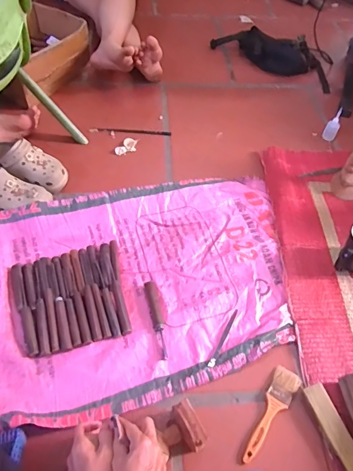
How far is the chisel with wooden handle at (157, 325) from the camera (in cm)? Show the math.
Edge pixels: (147, 281), (167, 358)
Actual size across the line of sight ≈ 16.2 cm
Size in pixels = sqrt((167 - 147)^2 + (358 - 281)^2) = 80 px
Focal length ≈ 400 px
Distance from the camera = focal length * actual size / size in pixels = 400 * 16.2 / 80 = 81.0 cm
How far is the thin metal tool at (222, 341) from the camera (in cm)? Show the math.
Edge pixels: (237, 309), (208, 367)
Actual size across the line of sight ≈ 13.0 cm
Size in pixels = sqrt((237 - 208)^2 + (367 - 309)^2) = 65 px
Distance from the camera = focal length * actual size / size in pixels = 400 * 13.0 / 65 = 80.0 cm
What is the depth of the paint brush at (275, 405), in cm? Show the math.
Edge pixels: (283, 366), (247, 464)
Actual size across the line of sight ≈ 18.7 cm
Size in pixels = sqrt((283 - 247)^2 + (464 - 366)^2) = 104 px
Distance from the camera = focal length * actual size / size in pixels = 400 * 18.7 / 104 = 71.9 cm
